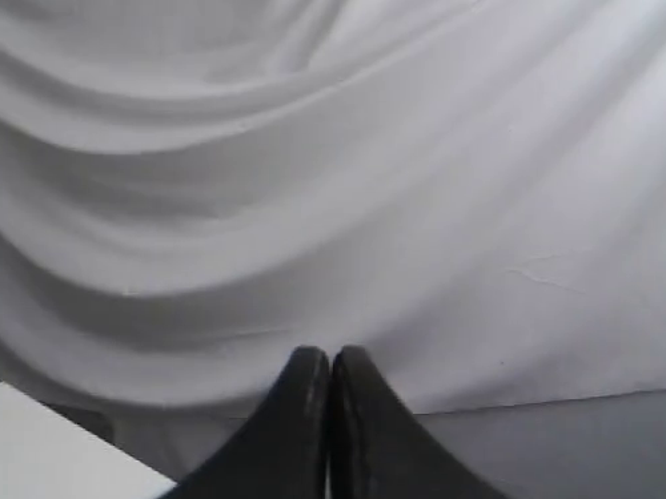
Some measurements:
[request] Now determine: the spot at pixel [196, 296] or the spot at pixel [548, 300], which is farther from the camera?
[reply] The spot at pixel [196, 296]
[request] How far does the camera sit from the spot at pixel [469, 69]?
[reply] 1.059 meters
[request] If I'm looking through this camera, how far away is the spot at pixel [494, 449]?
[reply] 1.169 meters
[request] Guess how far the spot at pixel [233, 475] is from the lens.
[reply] 0.072 meters
